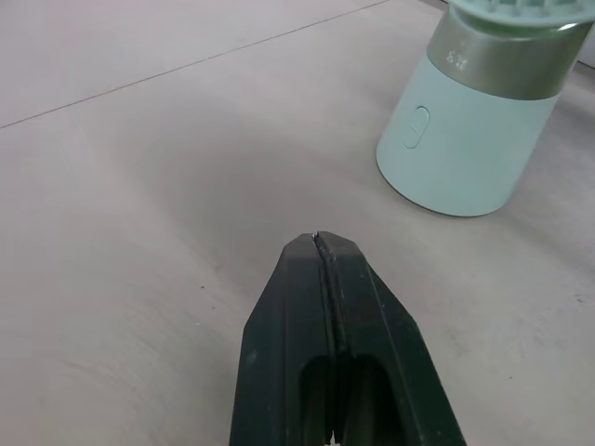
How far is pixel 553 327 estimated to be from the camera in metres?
0.15

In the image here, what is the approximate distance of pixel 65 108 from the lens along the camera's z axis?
223 mm

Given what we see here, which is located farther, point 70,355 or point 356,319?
point 70,355

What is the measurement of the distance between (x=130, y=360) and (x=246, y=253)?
6.2 centimetres

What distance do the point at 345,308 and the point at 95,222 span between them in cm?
14.5

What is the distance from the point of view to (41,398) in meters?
0.12

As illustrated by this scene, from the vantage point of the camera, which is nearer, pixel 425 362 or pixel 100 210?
pixel 425 362

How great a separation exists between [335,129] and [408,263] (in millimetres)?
103

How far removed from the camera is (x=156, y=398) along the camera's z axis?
12.1 centimetres

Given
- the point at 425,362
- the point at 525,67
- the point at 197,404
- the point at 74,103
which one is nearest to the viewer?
the point at 425,362

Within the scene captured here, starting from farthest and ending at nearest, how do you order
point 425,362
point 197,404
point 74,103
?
point 74,103 > point 197,404 > point 425,362

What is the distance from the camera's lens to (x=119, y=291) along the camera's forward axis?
0.14 metres

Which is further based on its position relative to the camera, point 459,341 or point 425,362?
point 459,341

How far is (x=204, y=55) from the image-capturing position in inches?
11.13

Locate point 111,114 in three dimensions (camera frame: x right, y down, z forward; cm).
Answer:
(-11.5, -6.7, 22.2)

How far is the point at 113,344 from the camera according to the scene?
13.1cm

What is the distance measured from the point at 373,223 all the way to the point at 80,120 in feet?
0.60

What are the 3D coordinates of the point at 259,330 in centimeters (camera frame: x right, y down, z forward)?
(-0.7, 1.8, 6.3)

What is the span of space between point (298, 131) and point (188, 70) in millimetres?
105

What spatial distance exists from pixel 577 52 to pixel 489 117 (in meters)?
0.04

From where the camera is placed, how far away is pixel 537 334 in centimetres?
15.1

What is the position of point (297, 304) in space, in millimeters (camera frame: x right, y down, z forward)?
(0, 14, 64)

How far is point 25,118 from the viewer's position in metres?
0.21
